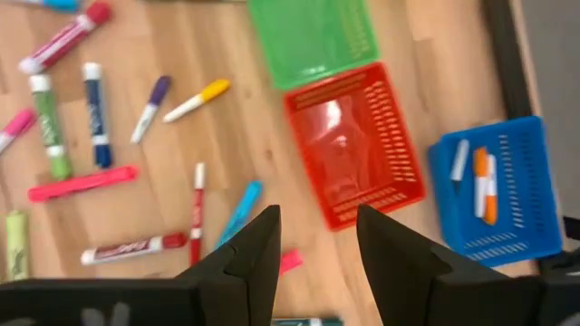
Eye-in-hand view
[request] Looking at the image, does the blue basket located at (489, 185) sit to the right of the end effector? Answer yes or no.
[reply] Yes
[request] How far away from the viewer does the blue basket located at (489, 185) sit? In mm, please.
[reply] The blue basket located at (489, 185) sits about 356 millimetres away.
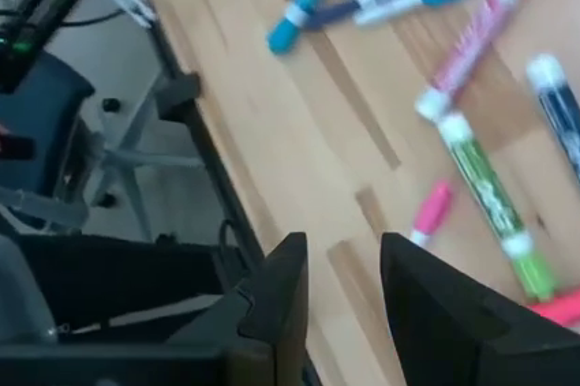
[request] Looking at the image, does the green-and-white marker located at (491, 205) sit to the right of the end effector? Answer yes or no.
[reply] Yes
[request] How far away from the viewer does the green-and-white marker located at (491, 205) sit? In mm, please.
[reply] The green-and-white marker located at (491, 205) sits about 264 millimetres away.
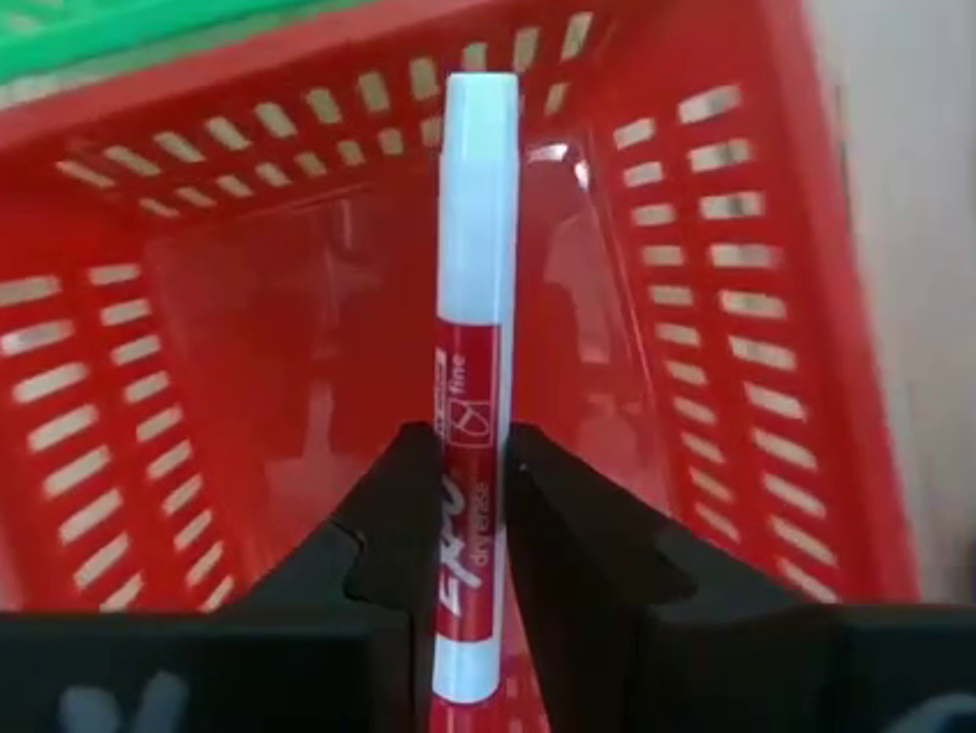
[request] Looking at the image, does the red basket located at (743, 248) sit to the right of the end effector? Answer yes or no.
[reply] Yes
[request] How far away from the viewer does the red basket sit? In mm, please.
[reply] The red basket sits about 104 millimetres away.
